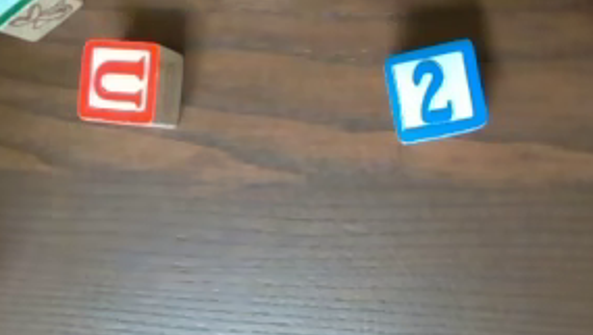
> Depth reading at point <346, 155>?
265 mm
> Depth reading at point <379, 321>?
264 mm
> Depth reading at point <521, 111>?
256 mm
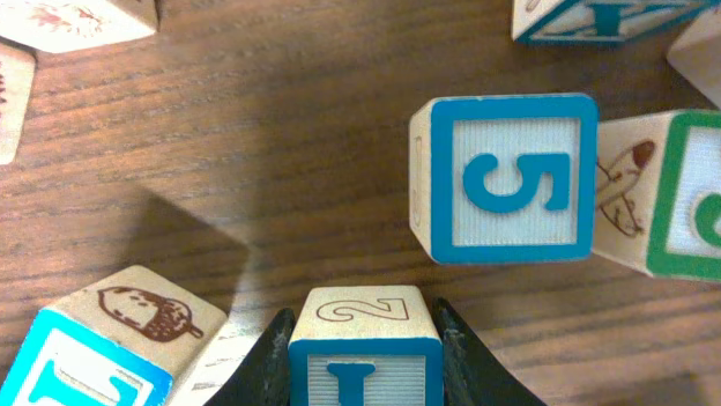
> Depth reading at point <101, 392>?
72 mm
> Depth reading at point <446, 109>?
65 mm
> Depth reading at the blue-bordered cube seen at <364, 360>?
72 mm
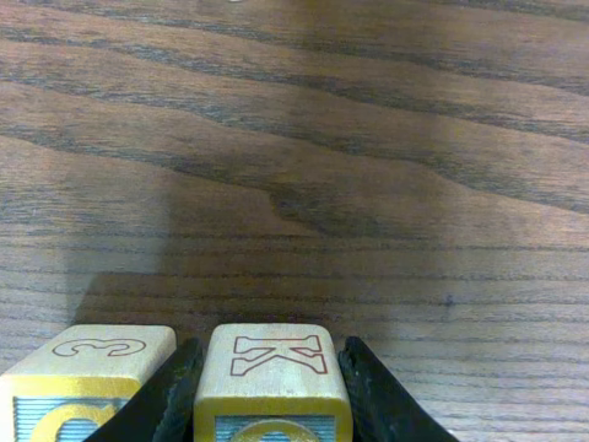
> Depth reading at the wooden block seen at <279, 351>?
85 mm
> Depth reading at point <228, 208>?
103 mm
> Depth reading at point <377, 133>?
105 mm
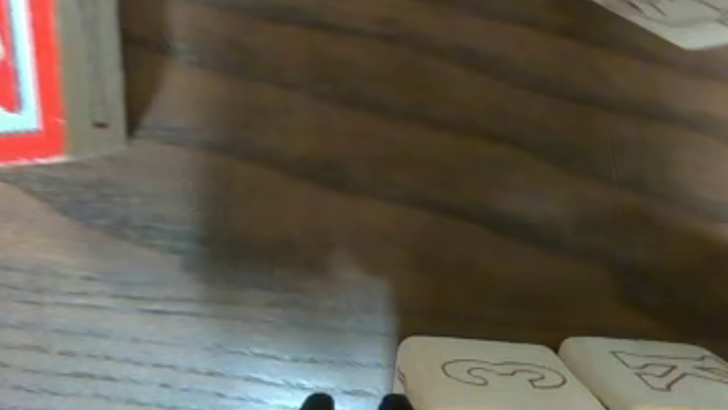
> Depth reading at point <453, 248>?
120 mm
> Depth reading at point <623, 289>?
123 mm
> Depth reading at point <165, 216>?
116 mm
